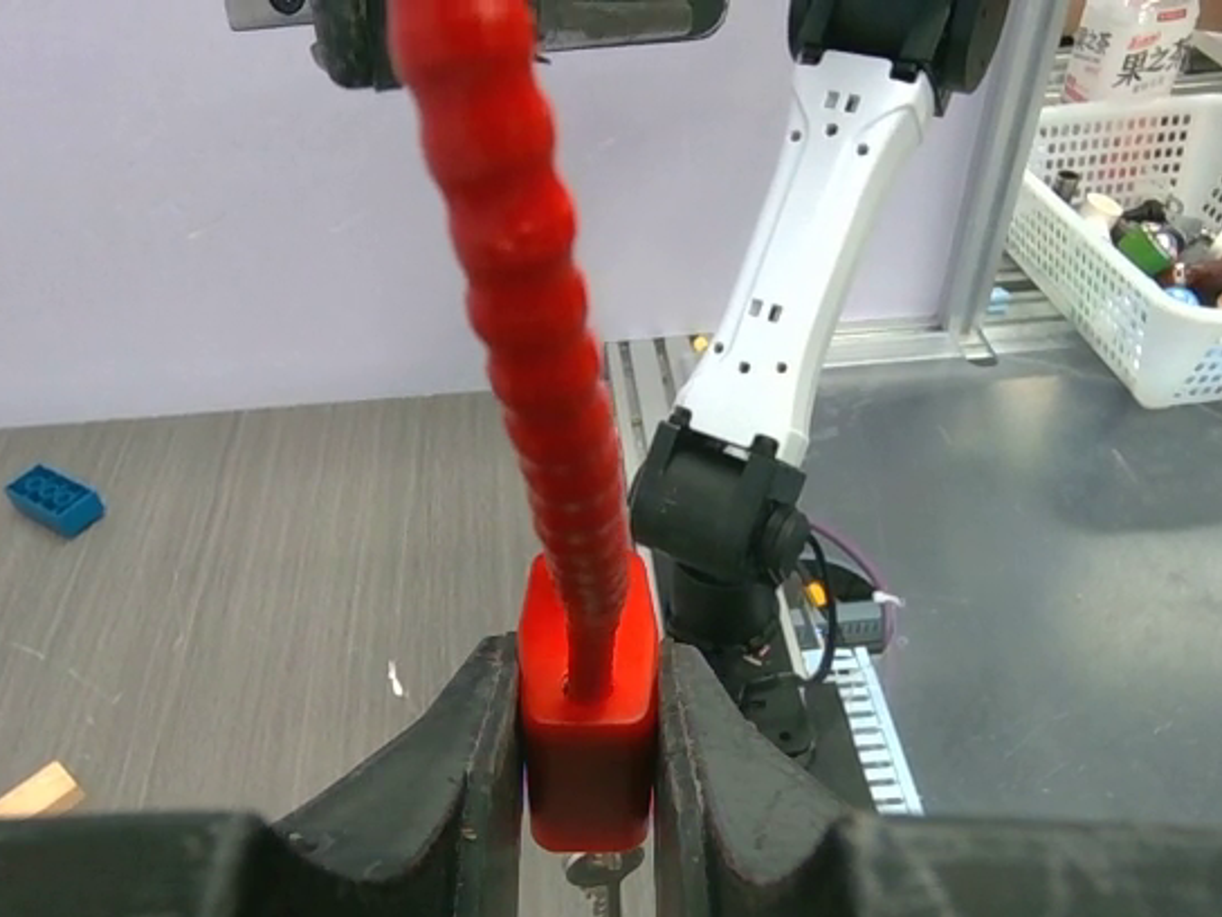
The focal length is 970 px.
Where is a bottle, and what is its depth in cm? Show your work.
Location: (1119, 73)
Edge pixels: (1074, 51), (1187, 51)
Apparent size = 1187 − 1074 = 113 px
Real size ≈ 9.5 cm
Depth = focal length × real size / apparent size = 970 × 9.5 / 113 = 81.5 cm
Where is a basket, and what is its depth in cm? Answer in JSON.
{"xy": [1211, 151], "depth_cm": 88.2}
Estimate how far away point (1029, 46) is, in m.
0.65
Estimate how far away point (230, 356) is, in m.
0.78
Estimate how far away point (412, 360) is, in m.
0.80
